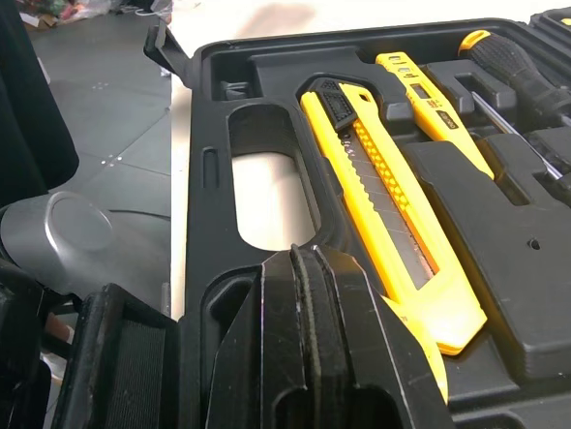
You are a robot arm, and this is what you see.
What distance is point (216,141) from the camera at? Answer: The camera is 5.4 in from point (216,141).
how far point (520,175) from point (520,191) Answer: Just about 0.3 in.
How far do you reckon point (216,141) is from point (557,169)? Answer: They're about 4.8 in apart.
